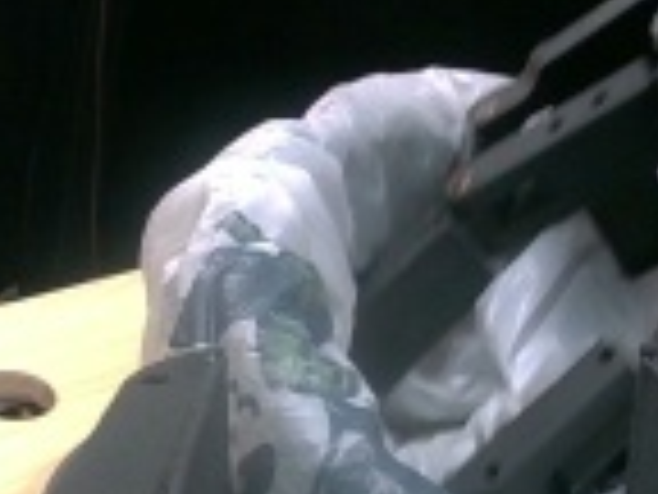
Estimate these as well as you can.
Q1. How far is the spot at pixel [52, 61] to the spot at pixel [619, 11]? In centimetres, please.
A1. 145.7 centimetres

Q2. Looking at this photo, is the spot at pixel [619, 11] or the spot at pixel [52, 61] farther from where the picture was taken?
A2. the spot at pixel [52, 61]

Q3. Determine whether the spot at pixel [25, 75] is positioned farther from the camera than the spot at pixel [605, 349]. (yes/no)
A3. yes

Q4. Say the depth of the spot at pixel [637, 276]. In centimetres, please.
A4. 21.9 centimetres

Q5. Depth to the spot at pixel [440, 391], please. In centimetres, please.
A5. 21.8 centimetres

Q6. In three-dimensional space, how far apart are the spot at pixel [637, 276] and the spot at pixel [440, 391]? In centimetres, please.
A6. 5.0 centimetres

